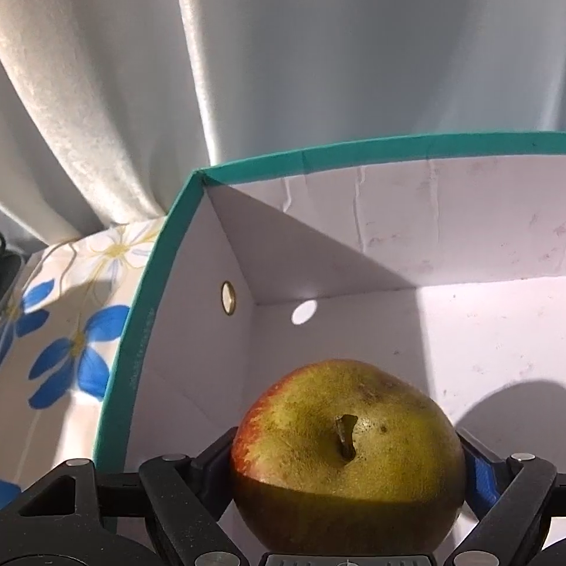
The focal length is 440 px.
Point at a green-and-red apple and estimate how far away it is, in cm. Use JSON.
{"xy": [346, 461], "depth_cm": 10.2}
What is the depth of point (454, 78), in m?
0.31
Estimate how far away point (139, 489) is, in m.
0.09
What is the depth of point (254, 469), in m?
0.10
